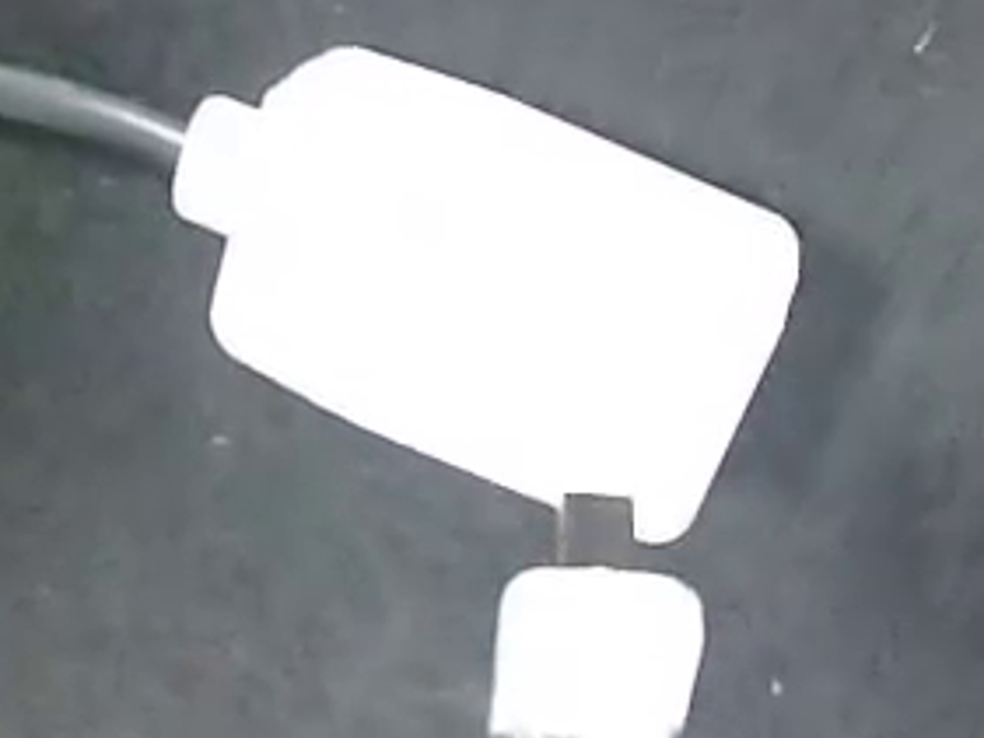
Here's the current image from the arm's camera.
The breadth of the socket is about 0.03 m.
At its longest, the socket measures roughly 0.06 m.
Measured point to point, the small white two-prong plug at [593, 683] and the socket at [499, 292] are 0.04 m apart.
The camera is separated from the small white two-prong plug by 0.12 m.
